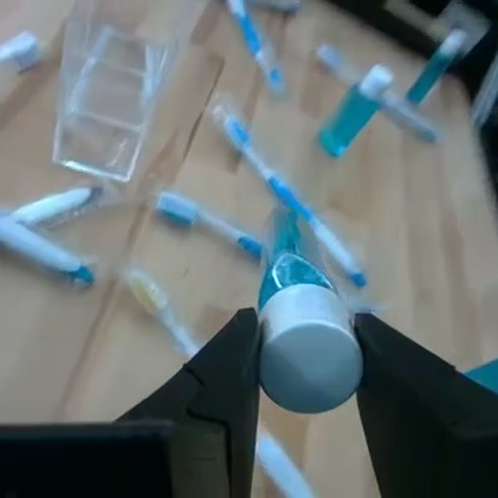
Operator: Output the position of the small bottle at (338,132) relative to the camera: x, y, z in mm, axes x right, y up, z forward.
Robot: [64, 103, 385]
